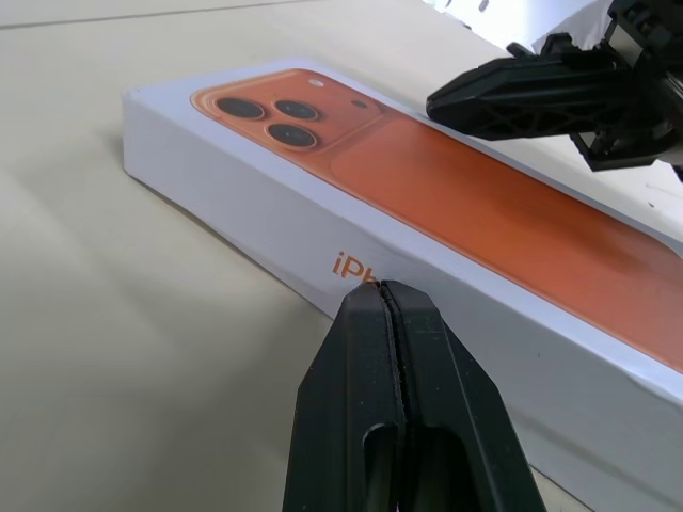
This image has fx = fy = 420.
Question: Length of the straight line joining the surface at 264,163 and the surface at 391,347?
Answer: around 2.3 inches

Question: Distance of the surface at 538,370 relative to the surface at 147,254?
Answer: around 3.9 inches

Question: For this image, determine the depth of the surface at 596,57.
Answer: around 5.9 inches

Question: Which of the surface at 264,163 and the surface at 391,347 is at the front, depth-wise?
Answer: the surface at 391,347

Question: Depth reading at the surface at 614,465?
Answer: around 3.7 inches

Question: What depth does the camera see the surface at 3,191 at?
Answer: around 4.3 inches

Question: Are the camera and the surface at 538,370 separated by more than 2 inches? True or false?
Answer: true

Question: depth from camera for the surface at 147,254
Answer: around 4.4 inches

